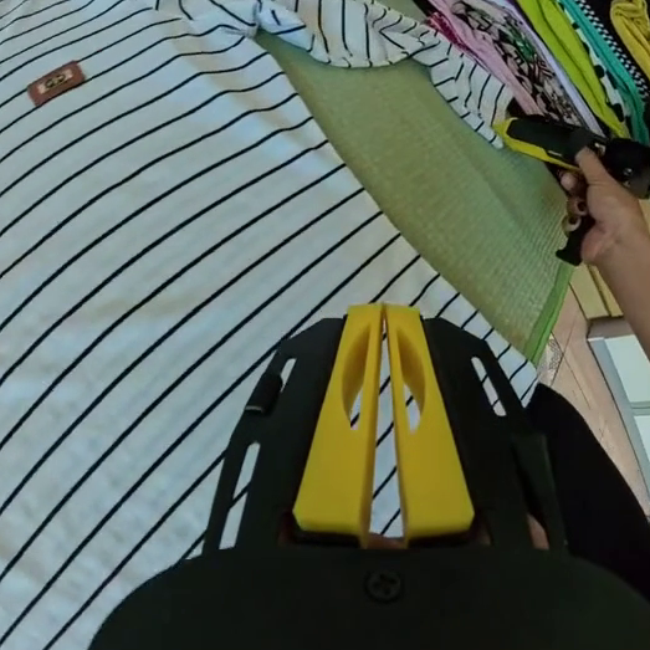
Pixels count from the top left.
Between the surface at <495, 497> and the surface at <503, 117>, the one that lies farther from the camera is the surface at <503, 117>.
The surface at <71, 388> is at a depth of 177 millimetres.
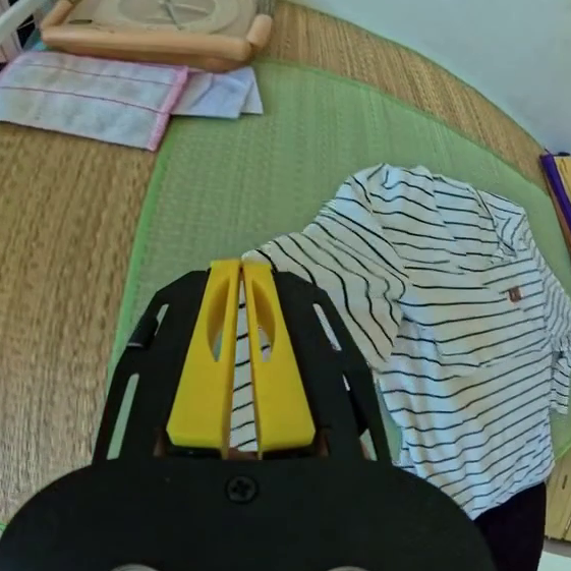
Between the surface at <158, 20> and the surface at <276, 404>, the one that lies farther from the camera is the surface at <158, 20>.
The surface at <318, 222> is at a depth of 346 millimetres.
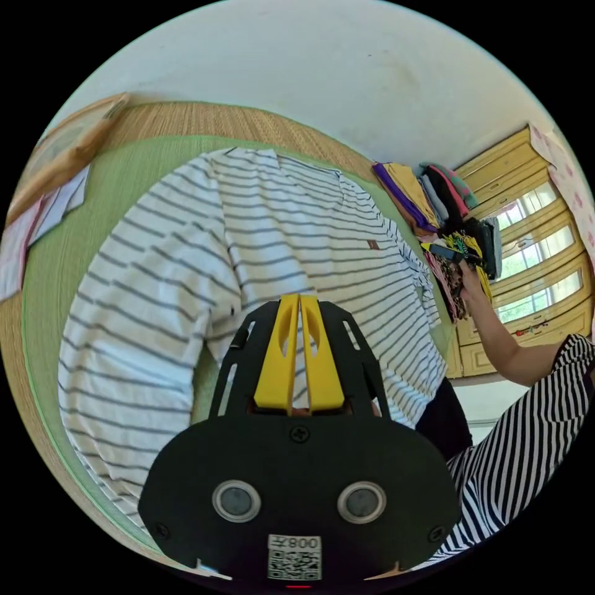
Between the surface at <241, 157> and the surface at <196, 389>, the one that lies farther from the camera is the surface at <241, 157>.
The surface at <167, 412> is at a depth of 118 millimetres.
